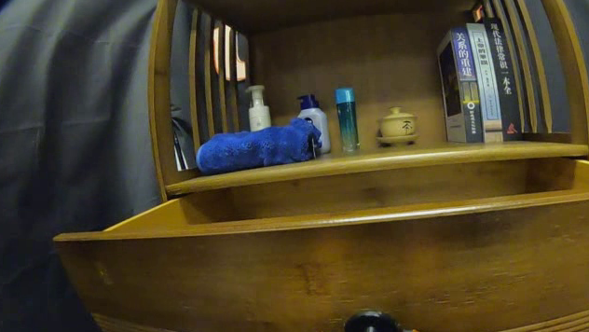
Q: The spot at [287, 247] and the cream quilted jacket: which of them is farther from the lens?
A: Can't see any cream quilted jacket.
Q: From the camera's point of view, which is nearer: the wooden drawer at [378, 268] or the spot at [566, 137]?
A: The wooden drawer at [378, 268].
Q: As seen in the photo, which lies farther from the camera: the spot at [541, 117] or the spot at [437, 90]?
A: The spot at [437, 90].
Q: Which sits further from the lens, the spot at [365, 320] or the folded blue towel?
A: The folded blue towel.
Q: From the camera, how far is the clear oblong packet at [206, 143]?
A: Not in frame.
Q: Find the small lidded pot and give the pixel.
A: [398, 126]
